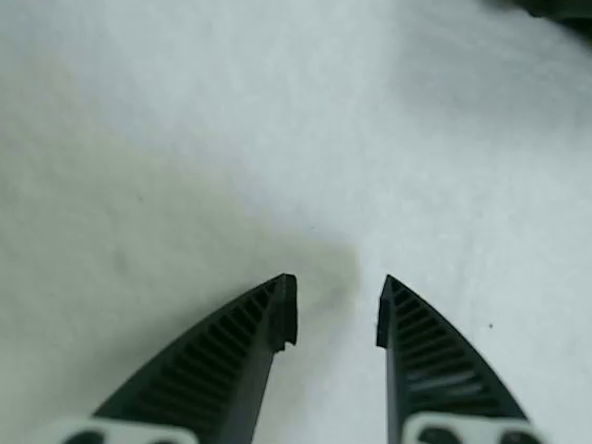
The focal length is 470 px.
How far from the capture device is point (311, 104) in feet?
0.438

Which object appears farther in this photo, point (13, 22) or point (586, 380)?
point (586, 380)

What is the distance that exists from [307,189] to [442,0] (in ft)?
0.230

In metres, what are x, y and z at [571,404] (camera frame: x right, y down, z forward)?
(0.087, 0.058, 0.146)

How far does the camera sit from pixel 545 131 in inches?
5.73

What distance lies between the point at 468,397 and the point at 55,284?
0.328ft

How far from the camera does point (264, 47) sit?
13.2 cm

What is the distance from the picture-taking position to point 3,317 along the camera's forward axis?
4.75 inches

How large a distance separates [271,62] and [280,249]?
0.052 metres

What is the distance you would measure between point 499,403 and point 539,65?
0.359 feet

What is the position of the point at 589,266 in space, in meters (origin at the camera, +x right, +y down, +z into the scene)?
(0.094, 0.014, 0.148)

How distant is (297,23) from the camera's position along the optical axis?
13.3 centimetres

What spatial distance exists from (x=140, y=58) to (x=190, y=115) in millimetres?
19

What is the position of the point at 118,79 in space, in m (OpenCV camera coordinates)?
(-0.045, -0.037, 0.126)

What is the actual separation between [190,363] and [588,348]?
4.95 inches

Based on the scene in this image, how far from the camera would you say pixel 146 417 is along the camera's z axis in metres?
0.083

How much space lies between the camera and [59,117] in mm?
123

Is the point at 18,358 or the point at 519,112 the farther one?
the point at 519,112

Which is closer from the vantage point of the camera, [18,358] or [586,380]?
[18,358]

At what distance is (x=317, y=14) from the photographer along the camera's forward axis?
5.28 inches

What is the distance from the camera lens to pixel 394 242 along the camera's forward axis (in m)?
0.137
